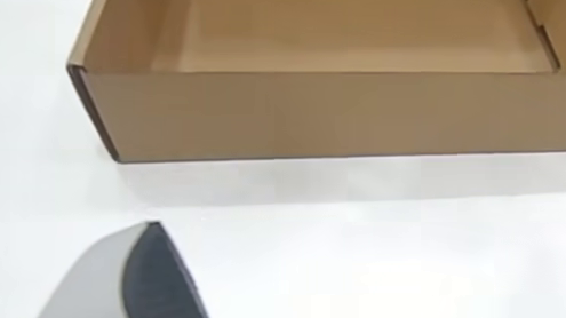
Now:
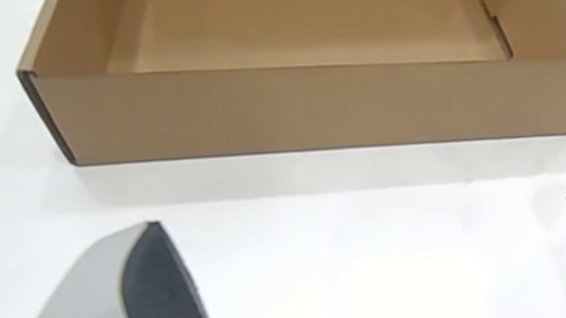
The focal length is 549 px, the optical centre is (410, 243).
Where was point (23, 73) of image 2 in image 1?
[73, 67]
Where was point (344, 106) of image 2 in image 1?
[391, 113]
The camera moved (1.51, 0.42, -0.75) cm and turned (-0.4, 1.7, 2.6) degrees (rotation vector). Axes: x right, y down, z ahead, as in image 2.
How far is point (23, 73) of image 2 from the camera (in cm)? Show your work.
Same point in image 1: (73, 67)
Lens distortion: too large to triangulate
Depth ~ 26.1 cm
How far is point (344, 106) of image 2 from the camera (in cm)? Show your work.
Same point in image 1: (391, 113)
Lens distortion: small
With the camera's turn undone = (391, 113) rotated by (0.4, -1.7, -2.6) degrees = (369, 110)
Disparity in x = 369 - 344 = 25 px
Pixels from centre = 369 - 410 = -41 px
Depth = (focal length * move right - pixels from centre * move ahead) / disparity = (549 * 1.51 - (-41) * (-0.75)) / 25 = (828.99 - 30.75) / 25 = 798.24 / 25 = 31.9 cm
